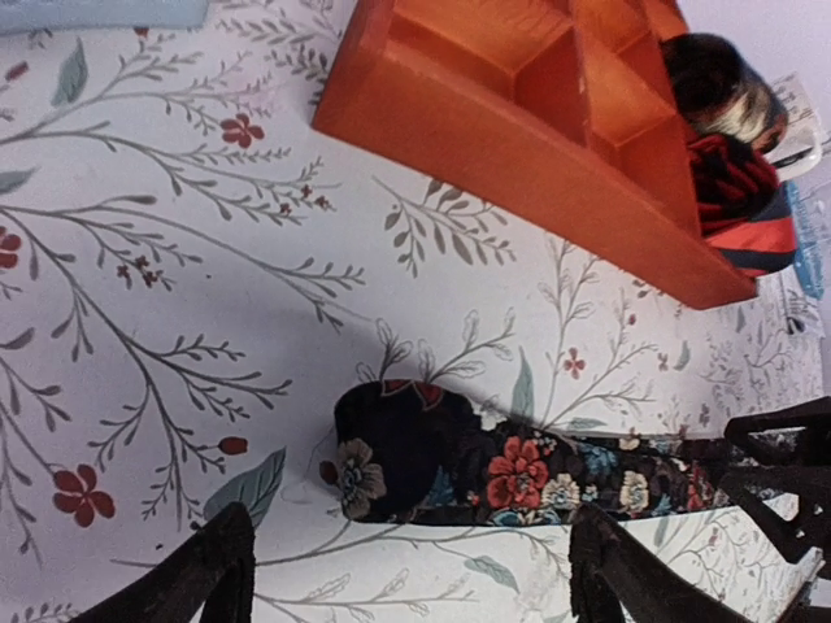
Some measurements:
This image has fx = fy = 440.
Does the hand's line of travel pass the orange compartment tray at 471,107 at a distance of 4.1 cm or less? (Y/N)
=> N.
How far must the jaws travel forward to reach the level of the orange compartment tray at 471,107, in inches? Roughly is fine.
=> 3 in.
